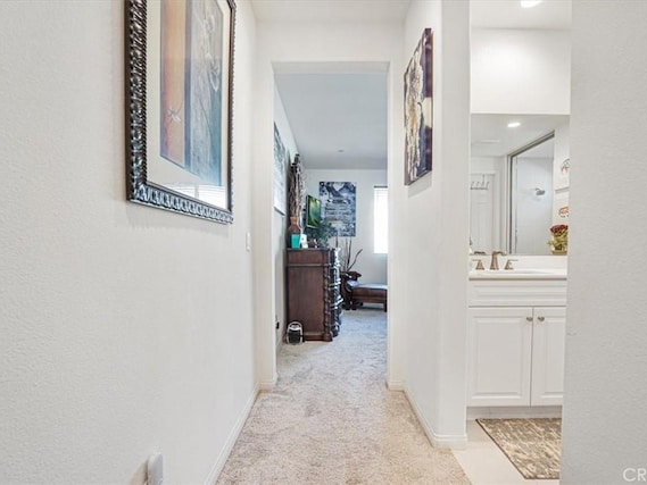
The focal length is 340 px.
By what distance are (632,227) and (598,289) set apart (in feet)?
0.46

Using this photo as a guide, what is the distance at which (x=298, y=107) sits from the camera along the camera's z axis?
3936 mm

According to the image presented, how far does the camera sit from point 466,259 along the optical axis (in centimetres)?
172

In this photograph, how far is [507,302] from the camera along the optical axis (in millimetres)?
2018

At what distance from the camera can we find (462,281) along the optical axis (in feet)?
5.68

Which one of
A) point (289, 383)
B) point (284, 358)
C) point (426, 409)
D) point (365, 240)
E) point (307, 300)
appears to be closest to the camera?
point (426, 409)

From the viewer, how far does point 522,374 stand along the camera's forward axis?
6.63 feet

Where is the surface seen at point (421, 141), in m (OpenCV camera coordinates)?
(0.57, -0.59, 1.96)

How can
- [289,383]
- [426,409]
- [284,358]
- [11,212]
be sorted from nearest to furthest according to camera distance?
[11,212]
[426,409]
[289,383]
[284,358]

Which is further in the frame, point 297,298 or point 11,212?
point 297,298

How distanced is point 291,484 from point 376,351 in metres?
1.99

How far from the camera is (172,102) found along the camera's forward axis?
1.07 metres

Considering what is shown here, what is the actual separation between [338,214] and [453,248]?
16.0 feet

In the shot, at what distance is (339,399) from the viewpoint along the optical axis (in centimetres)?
232

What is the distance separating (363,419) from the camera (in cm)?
205

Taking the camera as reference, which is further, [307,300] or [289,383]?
[307,300]

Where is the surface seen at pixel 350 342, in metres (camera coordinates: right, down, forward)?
(0.30, 1.09, 3.69)

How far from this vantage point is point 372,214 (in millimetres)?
6551

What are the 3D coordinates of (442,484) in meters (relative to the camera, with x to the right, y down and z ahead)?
(0.53, 1.07, 1.51)

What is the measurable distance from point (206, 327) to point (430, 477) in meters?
1.22

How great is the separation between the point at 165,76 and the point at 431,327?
5.48ft

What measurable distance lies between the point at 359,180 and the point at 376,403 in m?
4.91

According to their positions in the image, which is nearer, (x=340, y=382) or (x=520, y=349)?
(x=520, y=349)
